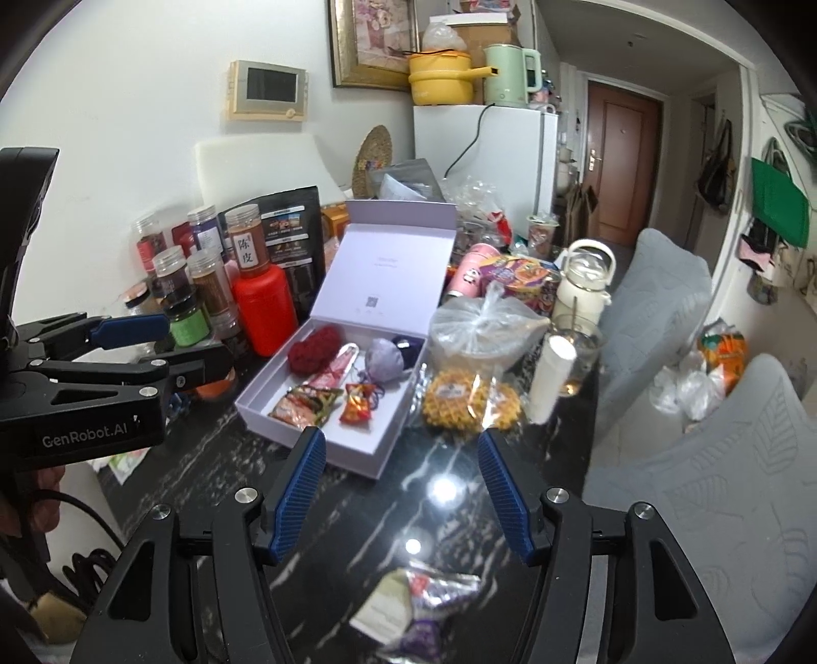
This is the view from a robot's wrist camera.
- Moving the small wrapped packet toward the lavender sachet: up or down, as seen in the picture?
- up
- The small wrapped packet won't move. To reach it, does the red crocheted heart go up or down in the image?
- down
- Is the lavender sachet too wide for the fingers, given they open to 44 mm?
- yes
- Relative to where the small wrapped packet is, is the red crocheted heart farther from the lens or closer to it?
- farther
